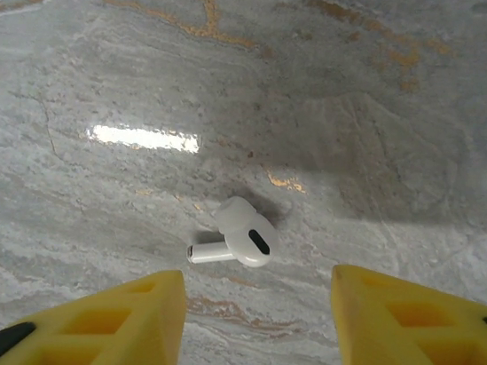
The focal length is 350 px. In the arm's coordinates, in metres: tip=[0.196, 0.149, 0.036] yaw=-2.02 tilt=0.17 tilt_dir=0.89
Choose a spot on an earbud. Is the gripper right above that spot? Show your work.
Earbud: pixel (251, 238)
Spot straight below the gripper: (264, 251)
Offset right in the image ≈ -0.004 m
Offset up in the image ≈ 0.005 m
Image right, in the arm's axes = (cos(yaw), sin(yaw)) = (cos(-2.02), sin(-2.02)) = (-0.434, -0.901)
Image up, in the arm's axes = (-sin(yaw), cos(yaw)) = (0.901, -0.434)
Move = offset right × image right + offset up × image up = -0.004 × (-0.434, -0.901) + 0.005 × (0.901, -0.434) = (0.006, 0.001) m
Target = tip + move = (0.196, 0.149) + (0.006, 0.001) = (0.202, 0.150) m
Distance to move = √(0.006² + 0.001²) = 0.006 m
Lined up (within 0.02 m)? 0.006 < 0.02, so yes
